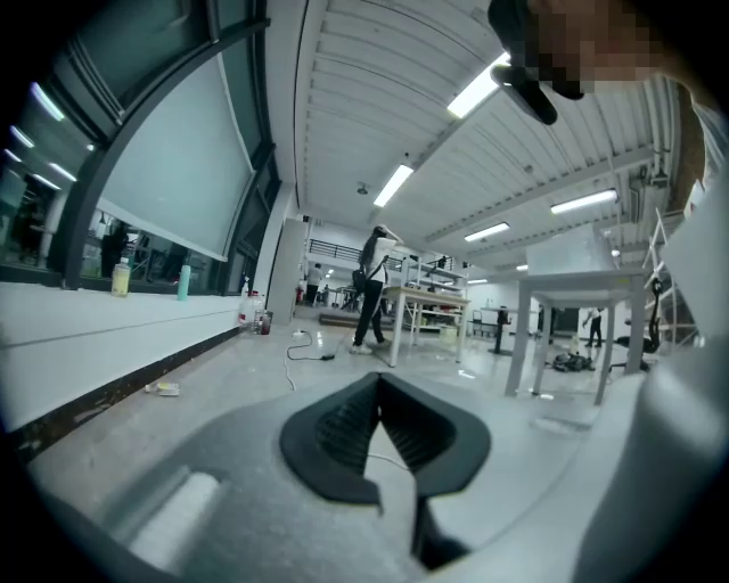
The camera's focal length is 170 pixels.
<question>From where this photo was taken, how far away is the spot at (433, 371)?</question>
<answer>1.418 m.</answer>
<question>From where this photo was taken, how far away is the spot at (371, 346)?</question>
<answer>2.093 m.</answer>
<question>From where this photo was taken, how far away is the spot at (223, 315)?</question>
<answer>1.185 m.</answer>
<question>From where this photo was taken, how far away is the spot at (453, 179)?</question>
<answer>2.392 m.</answer>
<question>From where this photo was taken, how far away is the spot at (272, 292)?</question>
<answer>2.461 m.</answer>
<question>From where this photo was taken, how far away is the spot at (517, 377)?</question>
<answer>0.573 m.</answer>
